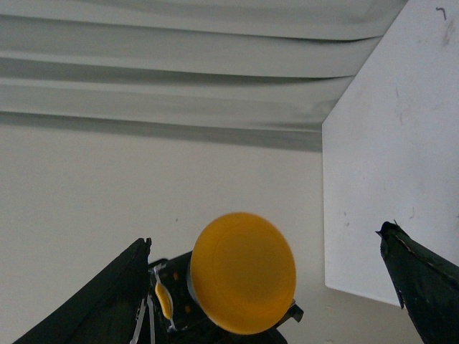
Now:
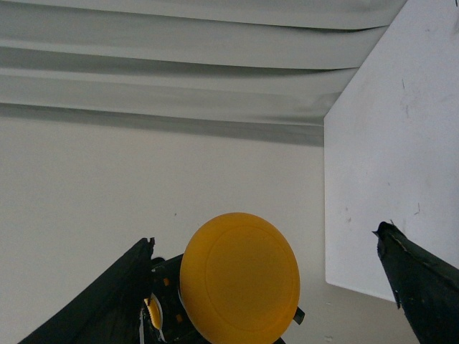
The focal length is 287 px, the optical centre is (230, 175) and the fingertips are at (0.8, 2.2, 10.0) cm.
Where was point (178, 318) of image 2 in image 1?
[186, 309]
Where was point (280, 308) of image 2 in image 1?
[279, 295]
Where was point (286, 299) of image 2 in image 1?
[284, 287]
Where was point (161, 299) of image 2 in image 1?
[172, 292]
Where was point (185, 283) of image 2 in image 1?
[195, 273]
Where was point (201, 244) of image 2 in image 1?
[208, 239]
